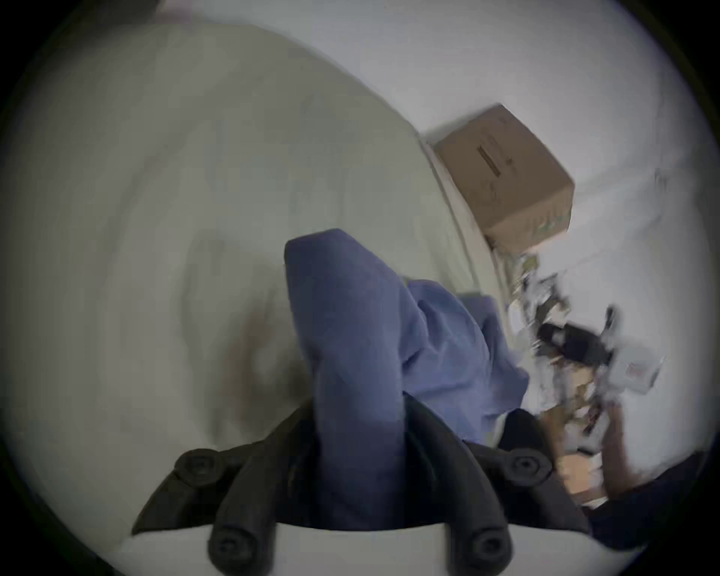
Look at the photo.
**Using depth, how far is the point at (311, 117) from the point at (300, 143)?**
about 3.3 inches

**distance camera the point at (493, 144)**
about 28.1 inches

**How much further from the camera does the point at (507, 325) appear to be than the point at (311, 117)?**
about 11.6 inches

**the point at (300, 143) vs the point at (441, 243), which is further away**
the point at (441, 243)

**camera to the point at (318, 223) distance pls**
about 6.7 inches

